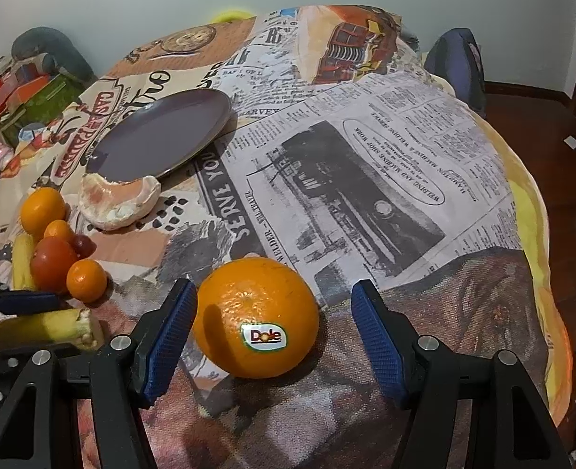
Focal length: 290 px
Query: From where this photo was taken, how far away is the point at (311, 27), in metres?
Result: 0.419
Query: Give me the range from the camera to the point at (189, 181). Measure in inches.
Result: 10.2
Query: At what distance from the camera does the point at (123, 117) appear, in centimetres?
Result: 39.1
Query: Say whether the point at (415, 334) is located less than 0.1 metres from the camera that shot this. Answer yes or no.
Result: Yes
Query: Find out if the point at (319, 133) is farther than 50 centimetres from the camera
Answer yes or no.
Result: No
